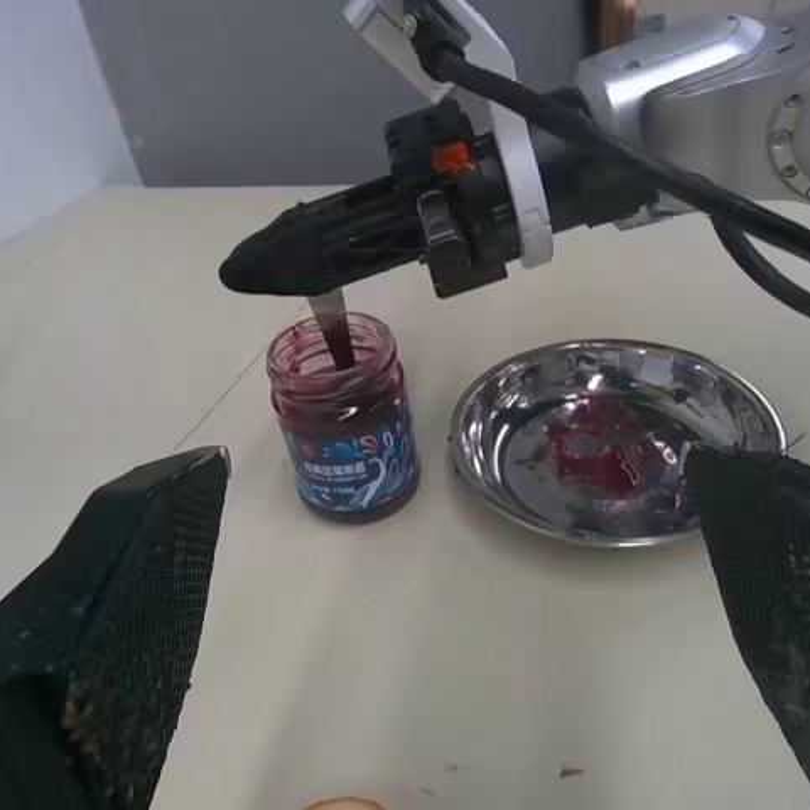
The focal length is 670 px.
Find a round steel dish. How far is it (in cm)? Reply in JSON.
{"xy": [615, 439], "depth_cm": 31.4}
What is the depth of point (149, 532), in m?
0.072
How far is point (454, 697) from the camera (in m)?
0.226
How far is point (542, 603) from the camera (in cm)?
25.2
